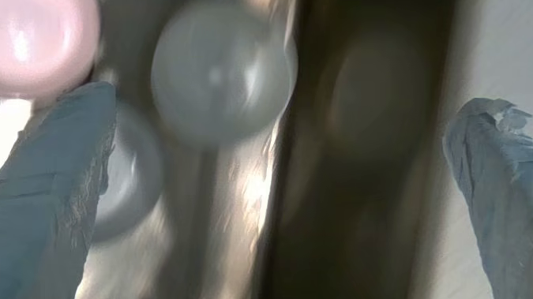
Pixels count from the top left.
Q1. Quick one: in the image, is the grey-white bowl near (131,170) right of the white bowl near (222,67) or left of it?
A1. Left

Q2. In the wrist camera image, does the grey-white bowl near (131,170) need to be moved right or left to be at the pink bowl near (12,20)?
A2. Left

Q3. To place the white bowl near (222,67) at the grey-white bowl near (131,170), would a person move it down or up in the picture?
A3. Down

Q4. Which vertical direction in the frame gets the white bowl near (222,67) over to the pink bowl near (12,20)?
A4. Up

Q5. The white bowl near (222,67) wider than 200 mm? True or false?
A5. False

